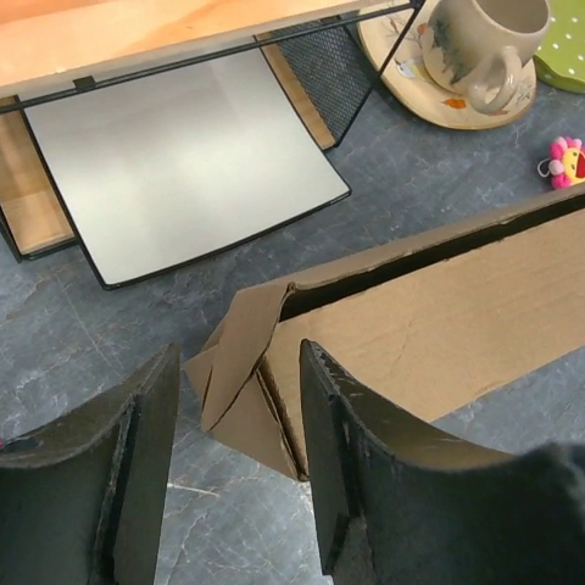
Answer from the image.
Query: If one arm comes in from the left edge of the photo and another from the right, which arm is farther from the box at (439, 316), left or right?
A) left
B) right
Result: A
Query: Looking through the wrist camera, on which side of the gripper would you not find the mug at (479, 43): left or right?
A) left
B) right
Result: A
